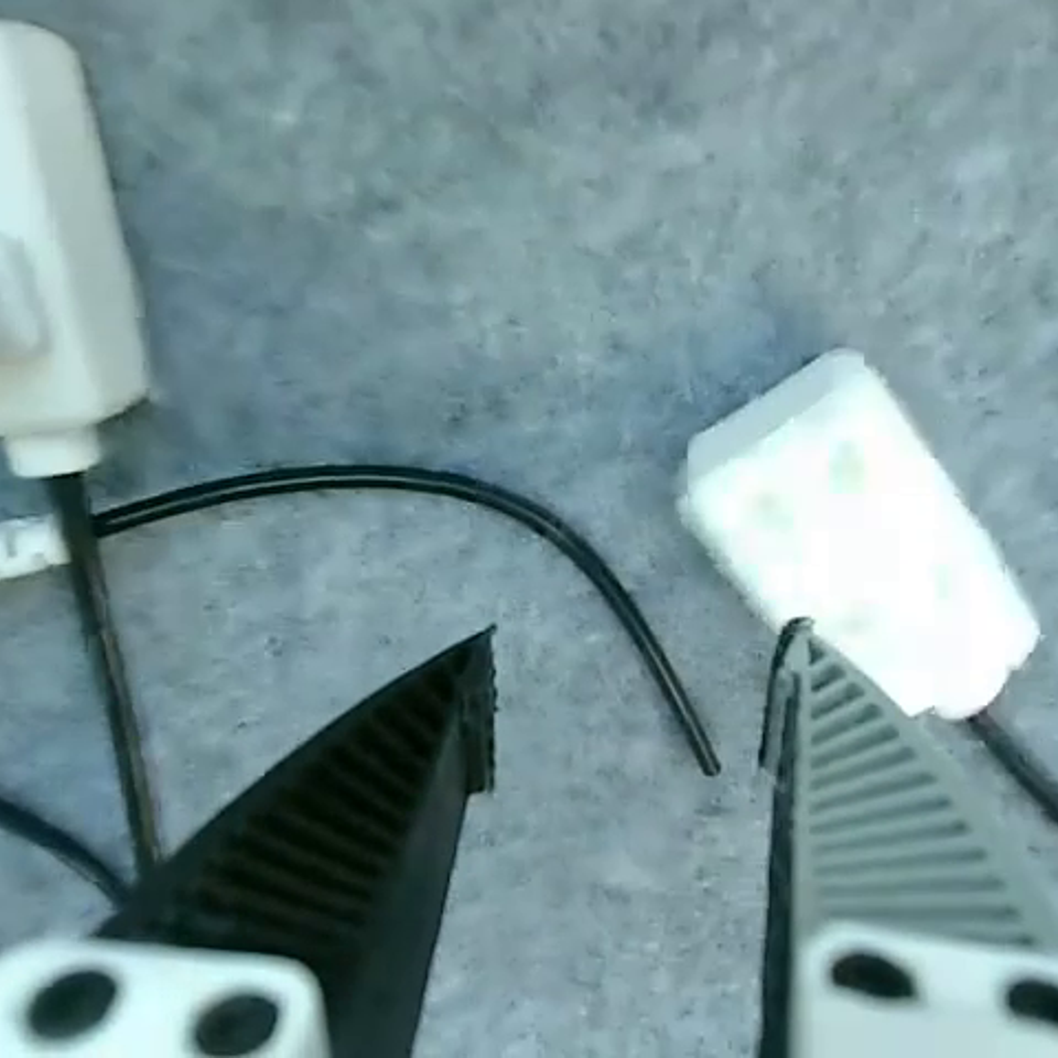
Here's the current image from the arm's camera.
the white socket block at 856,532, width 3.1 cm
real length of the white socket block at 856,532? 5.6 cm
